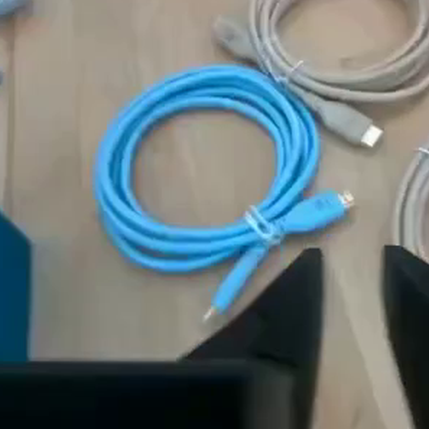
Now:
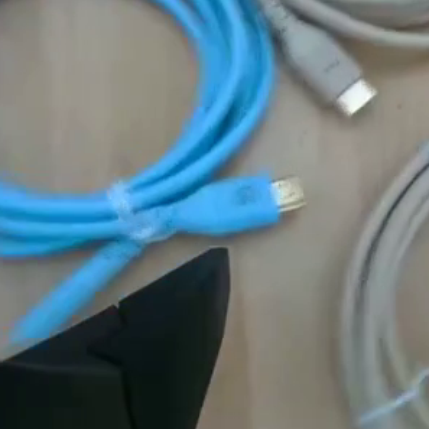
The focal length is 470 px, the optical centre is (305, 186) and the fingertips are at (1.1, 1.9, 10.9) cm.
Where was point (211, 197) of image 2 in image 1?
[302, 208]
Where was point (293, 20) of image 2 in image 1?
[323, 101]
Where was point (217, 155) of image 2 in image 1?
[297, 187]
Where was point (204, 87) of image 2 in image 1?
[280, 153]
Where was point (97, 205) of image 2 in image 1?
[239, 226]
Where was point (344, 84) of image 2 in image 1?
[362, 130]
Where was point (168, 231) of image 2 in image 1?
[282, 233]
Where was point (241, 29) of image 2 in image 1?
[295, 114]
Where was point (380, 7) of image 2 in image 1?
[374, 81]
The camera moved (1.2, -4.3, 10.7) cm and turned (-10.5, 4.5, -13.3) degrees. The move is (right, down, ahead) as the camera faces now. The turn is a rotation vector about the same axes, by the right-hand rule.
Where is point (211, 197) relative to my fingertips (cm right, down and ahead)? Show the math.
Same point in image 1: (302, 208)
Lens distortion: small
Corrected for the turn = (302, 208) rotated by (10.5, -4.5, 13.3) degrees = (270, 116)
Disparity in y = 116 - 197 = -81 px
Pixels from centre = 116 - 186 = -70 px
Depth = (focal length * move down - pixels from centre * move ahead) / disparity = (470 * (-4.3) - (-70) * 10.7) / (-81) = (-2021 - (-749)) / (-81) = -1272 / (-81) = 15.7 cm
Right of the camera = (x - centre x) * depth / focal length = (211 - 305) * 15.7 / 470 = -3.1 cm
Down from the camera = (y - centre y) * depth / focal length = (197 - 186) * 15.7 / 470 = 0.4 cm
Offset = (right, down, depth) - fingertips = (-3.1, 0.4, 15.7) - (1.1, 1.9, 10.9) = (-4.2, -1.5, 4.8) cm
Between the fingers? no
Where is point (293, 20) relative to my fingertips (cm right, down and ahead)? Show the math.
Same point in image 1: (323, 101)
Lens distortion: small
Corrected for the turn = (323, 101) rotated by (10.5, -4.5, 13.3) degrees = (317, 11)
Disparity in x = 317 - 293 = 24 px
Pixels from centre = 317 - 305 = 12 px
Depth = (focal length * move right - pixels from centre * move ahead) / disparity = (470 * 1.2 - 12 * 10.7) / 24 = (564 - 128.4) / 24 = 435.6 / 24 = 18.2 cm
Right of the camera = (x - centre x) * depth / focal length = (293 - 305) * 18.2 / 470 = -0.5 cm
Down from the camera = (y - centre y) * depth / focal length = (20 - 186) * 18.2 / 470 = -6.4 cm
Offset = (right, down, depth) - fingertips = (-0.5, -6.4, 18.2) - (1.1, 1.9, 10.9) = (-1.6, -8.3, 7.3) cm
Between the fingers? no
